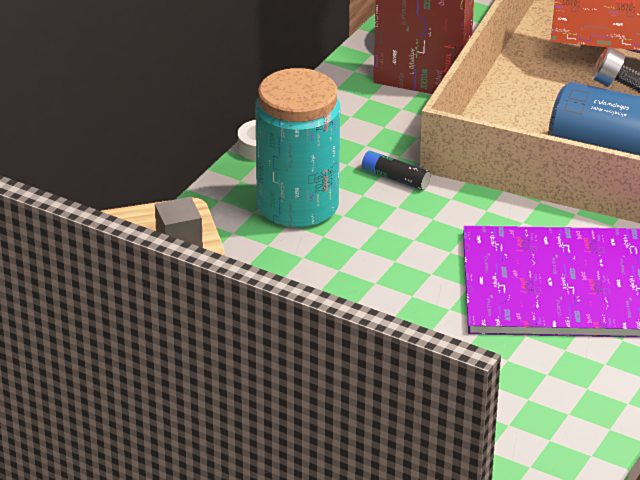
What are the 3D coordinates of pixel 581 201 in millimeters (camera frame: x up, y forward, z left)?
(39, 2224, -262)

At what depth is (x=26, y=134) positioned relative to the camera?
251.0 cm

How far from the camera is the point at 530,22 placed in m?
2.512

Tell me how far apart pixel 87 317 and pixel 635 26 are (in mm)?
921

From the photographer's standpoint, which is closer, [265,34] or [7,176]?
[7,176]

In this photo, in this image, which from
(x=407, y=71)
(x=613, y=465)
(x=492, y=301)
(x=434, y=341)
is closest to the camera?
(x=434, y=341)

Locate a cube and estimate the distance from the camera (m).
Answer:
(180, 220), 1.966 m

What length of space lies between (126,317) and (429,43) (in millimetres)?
827

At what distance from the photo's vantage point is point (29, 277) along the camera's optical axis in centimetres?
165.2

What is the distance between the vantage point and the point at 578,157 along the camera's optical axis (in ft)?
7.203

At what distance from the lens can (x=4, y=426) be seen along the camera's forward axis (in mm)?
1766

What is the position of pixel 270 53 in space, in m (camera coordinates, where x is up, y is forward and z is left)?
(0.252, 2.995, 0.067)

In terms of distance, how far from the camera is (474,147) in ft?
7.339

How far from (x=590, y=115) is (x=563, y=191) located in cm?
8.3

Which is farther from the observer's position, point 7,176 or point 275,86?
point 7,176

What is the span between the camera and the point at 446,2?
91.48 inches

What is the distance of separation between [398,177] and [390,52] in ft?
0.621

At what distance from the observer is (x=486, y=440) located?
150.6cm
